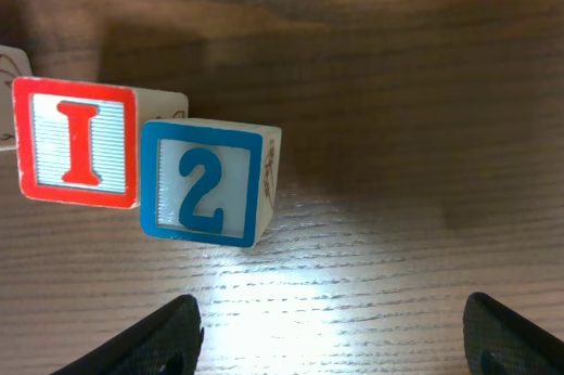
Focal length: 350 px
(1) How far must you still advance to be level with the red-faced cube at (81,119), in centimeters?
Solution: 1.0 cm
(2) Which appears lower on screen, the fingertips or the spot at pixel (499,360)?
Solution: The spot at pixel (499,360)
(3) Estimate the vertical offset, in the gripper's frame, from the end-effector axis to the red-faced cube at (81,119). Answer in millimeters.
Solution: Up by 52 mm
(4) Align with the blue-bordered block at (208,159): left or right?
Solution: Left
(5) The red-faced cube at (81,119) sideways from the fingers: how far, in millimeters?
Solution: Left by 58 mm
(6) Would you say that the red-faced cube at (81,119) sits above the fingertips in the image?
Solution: Yes
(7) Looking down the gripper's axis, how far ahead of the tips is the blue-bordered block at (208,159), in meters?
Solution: 0.007 m
